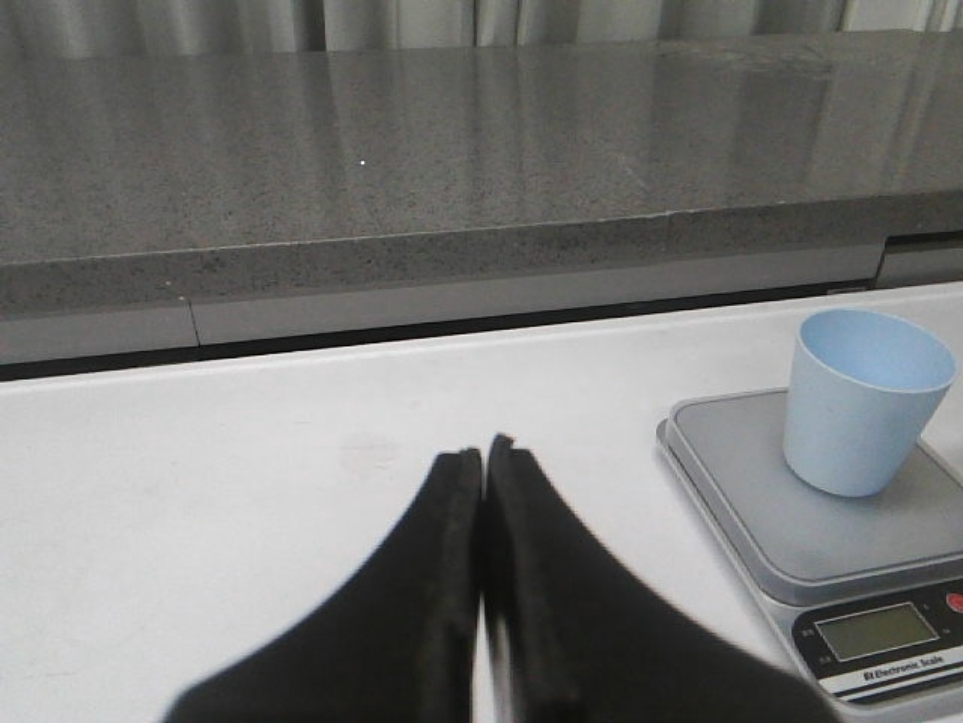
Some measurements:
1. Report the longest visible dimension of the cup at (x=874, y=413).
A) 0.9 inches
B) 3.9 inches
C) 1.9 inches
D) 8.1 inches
B
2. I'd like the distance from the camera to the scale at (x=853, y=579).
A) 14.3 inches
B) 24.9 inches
A
